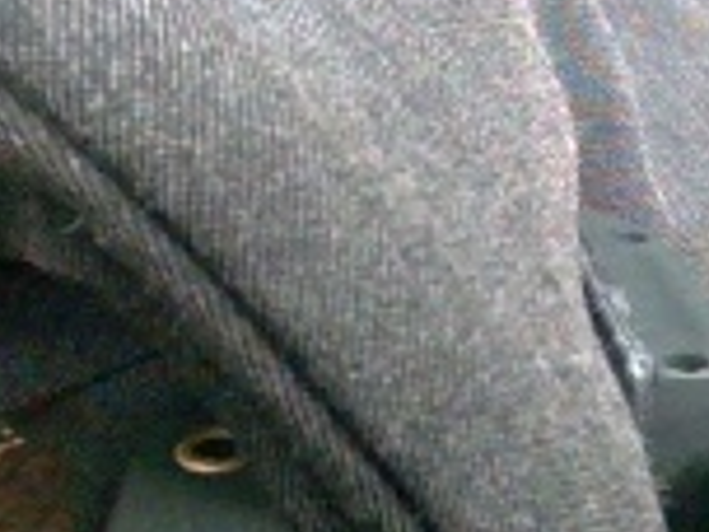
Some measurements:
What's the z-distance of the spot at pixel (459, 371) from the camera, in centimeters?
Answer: Roughly 6.5 cm.
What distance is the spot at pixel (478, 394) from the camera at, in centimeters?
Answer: Roughly 6.5 cm.
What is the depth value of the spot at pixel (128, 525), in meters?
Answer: Roughly 0.069 m.
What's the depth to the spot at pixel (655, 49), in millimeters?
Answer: Roughly 137 mm.
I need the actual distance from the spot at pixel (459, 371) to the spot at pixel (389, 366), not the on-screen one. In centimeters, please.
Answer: Roughly 0.5 cm.
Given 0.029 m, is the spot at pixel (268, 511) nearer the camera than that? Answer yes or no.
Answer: No.
